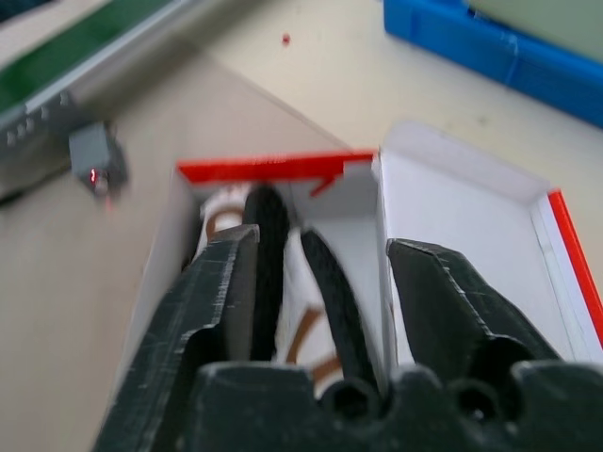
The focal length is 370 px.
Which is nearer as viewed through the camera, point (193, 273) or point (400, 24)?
point (193, 273)

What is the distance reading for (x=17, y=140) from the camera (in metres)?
0.37

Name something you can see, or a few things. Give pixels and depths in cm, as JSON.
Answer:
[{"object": "small grey block", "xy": [95, 155], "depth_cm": 34.8}]

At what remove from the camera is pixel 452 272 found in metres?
0.07

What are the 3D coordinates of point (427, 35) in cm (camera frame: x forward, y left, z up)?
(39.4, -13.7, 20.3)

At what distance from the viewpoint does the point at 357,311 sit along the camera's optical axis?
0.21 m

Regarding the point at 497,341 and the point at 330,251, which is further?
the point at 330,251

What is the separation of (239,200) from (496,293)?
0.610ft

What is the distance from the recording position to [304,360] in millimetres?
200

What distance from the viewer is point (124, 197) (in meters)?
0.36

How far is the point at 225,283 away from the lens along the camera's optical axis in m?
0.07

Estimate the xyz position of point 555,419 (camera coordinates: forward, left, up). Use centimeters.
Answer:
(5.2, -3.6, -2.7)

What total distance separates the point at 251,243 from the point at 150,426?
44 millimetres

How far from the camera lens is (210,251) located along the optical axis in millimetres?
75

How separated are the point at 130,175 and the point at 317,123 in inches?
7.58

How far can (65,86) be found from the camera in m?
0.36

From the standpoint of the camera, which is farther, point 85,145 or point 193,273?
point 85,145
